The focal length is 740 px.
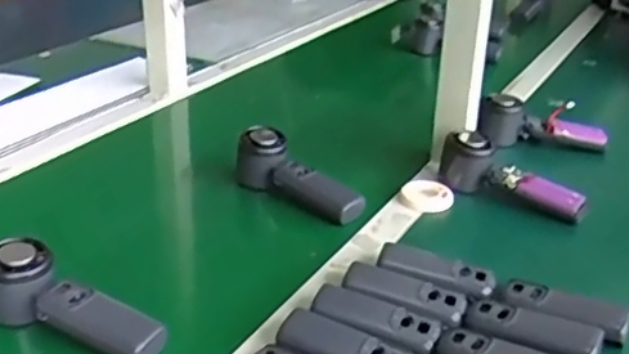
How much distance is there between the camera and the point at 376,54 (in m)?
1.689

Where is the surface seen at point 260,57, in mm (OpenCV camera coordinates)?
(-100, -220, 1358)

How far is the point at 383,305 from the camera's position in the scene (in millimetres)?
614

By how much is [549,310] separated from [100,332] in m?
0.361

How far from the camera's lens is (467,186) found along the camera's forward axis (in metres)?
0.833

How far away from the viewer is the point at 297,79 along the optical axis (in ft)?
5.598

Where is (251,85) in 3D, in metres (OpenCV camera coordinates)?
(-0.147, -0.214, 1.722)

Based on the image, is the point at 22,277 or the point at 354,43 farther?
the point at 354,43

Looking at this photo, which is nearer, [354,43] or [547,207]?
[547,207]

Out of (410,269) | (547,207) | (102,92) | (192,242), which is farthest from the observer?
(192,242)

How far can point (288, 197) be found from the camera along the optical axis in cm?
79.8

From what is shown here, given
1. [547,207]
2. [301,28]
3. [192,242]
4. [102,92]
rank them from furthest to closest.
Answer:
[301,28], [192,242], [102,92], [547,207]

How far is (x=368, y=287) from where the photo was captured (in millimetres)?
633

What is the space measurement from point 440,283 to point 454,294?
0.58 inches

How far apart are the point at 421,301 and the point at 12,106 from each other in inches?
27.25

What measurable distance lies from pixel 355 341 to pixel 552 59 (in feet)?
2.921

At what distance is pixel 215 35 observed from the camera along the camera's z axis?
138.7 centimetres

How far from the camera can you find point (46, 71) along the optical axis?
115.5cm

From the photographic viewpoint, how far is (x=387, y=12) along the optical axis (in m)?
1.725

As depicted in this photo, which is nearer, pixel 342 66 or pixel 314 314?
pixel 314 314

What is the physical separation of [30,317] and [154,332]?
0.107 metres

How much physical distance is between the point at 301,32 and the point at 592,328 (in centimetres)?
107.9

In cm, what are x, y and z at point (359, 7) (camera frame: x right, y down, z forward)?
(10.0, -37.6, 164.1)
